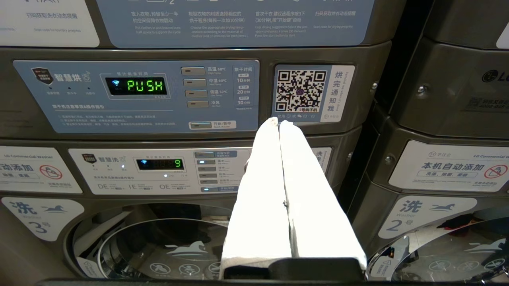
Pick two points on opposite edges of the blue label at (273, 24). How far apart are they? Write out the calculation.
Physical span ≈ 28.0 cm
Edge pixels: (105, 24), (368, 24)
Apparent span = 368 - 105 = 263 px
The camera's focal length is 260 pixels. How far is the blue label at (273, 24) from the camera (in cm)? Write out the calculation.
Depth = focal length * physical span / apparent span = 260 * 28.0 / 263 = 27.7 cm
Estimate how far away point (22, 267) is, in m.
0.663
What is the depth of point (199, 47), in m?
0.288
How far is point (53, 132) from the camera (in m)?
0.362
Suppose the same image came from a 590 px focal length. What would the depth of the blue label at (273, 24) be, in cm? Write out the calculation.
Depth = focal length * physical span / apparent span = 590 * 28.0 / 263 = 62.8 cm
